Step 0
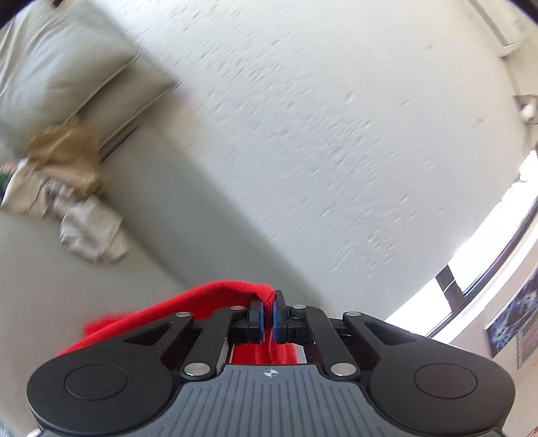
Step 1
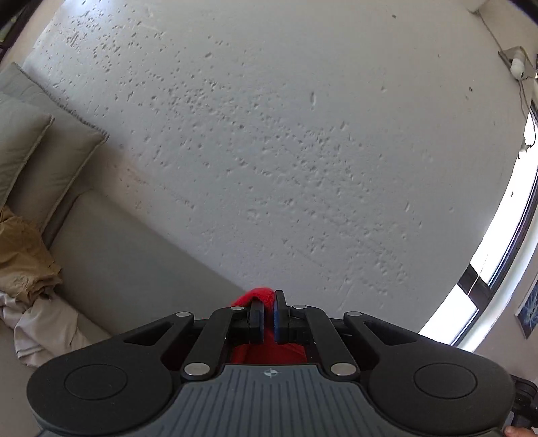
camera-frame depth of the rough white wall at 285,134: 63 centimetres.
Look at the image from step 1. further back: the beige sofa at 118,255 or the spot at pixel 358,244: The spot at pixel 358,244.
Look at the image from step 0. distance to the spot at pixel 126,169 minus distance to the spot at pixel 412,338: 60 centimetres.
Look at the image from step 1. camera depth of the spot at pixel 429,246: 71 centimetres.
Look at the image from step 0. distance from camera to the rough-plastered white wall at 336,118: 76 centimetres.
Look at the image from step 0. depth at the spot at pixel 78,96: 46 centimetres.
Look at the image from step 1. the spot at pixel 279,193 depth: 67 centimetres.
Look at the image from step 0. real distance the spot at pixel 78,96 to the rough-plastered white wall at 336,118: 83 centimetres.
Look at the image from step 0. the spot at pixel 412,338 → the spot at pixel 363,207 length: 83 centimetres.
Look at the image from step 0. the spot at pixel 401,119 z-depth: 75 centimetres.
